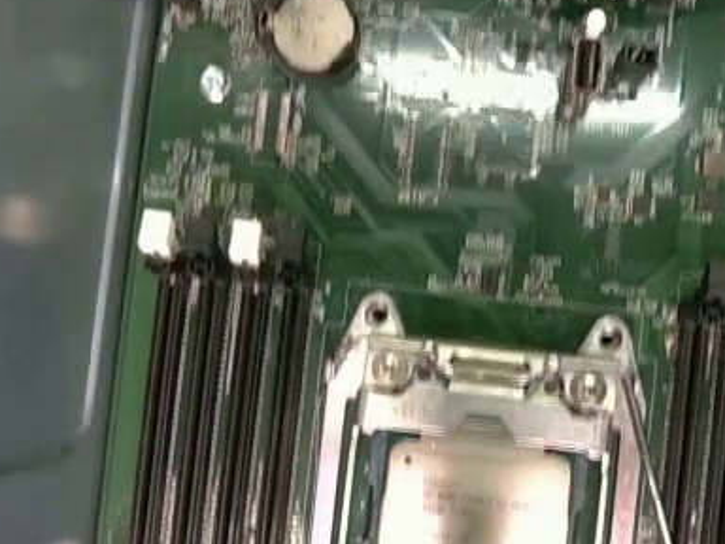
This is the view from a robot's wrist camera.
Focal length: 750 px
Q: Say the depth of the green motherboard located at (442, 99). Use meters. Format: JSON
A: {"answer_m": 0.184}
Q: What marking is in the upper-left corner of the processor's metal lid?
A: A small dark dot
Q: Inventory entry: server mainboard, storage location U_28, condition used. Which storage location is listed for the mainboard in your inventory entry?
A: The mainboard's storage location is listed as U_28.
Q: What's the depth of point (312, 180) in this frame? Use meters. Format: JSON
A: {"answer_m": 0.186}
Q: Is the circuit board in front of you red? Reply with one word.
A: No
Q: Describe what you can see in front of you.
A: A green circuit board fills most of the view, with a processor held in a metal frame near the bottom. Long dark memory slots run along both sides of the processor, and a round coin-cell battery sits near the top. A smooth grey surface lies along the left edge.
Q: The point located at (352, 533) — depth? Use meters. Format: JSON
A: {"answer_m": 0.176}
